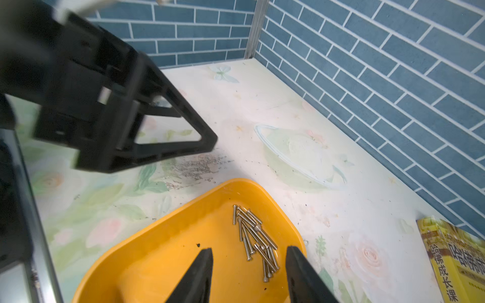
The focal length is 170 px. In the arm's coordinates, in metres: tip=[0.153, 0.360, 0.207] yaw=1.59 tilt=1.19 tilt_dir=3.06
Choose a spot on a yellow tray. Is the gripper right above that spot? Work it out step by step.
Yellow tray: pixel (139, 272)
Spot straight below the gripper: (210, 290)
Gap right in the picture ≈ -0.099 m
Gap up in the picture ≈ 0.015 m
Picture right, in the arm's axes = (cos(yaw), sin(yaw)) = (cos(1.59), sin(1.59)) = (-0.019, 1.000)
Picture up, in the arm's axes = (-sin(yaw), cos(yaw)) = (-1.000, -0.019)
Move = gap right × picture right + gap up × picture up = -0.099 × (-0.019, 1.000) + 0.015 × (-1.000, -0.019) = (-0.013, -0.099) m
Goal = tip + move = (0.153, 0.360) + (-0.013, -0.099) = (0.140, 0.261) m
Length of the move = √((-0.013)² + (-0.099)²) = 0.100 m
Lined up (within 0.02 m)? 0.100 ≥ 0.02, so no
